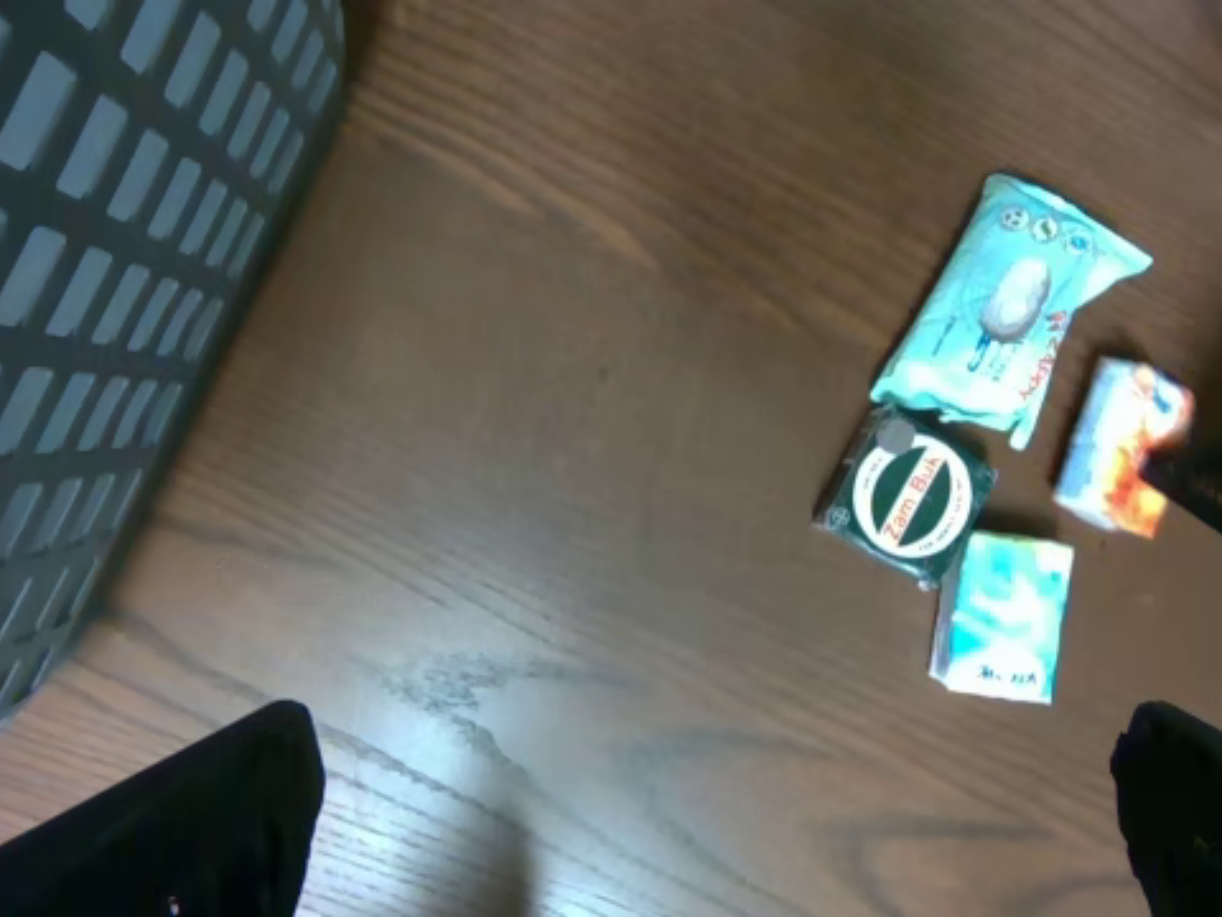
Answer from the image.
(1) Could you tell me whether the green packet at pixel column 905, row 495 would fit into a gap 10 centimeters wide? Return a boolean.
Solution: True
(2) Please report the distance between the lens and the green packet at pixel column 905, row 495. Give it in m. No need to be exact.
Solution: 0.38 meters
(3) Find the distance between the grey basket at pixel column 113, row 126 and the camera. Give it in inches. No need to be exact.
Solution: 8 inches
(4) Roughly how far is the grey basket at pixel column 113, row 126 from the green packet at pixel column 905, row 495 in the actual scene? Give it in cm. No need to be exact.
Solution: 31 centimeters
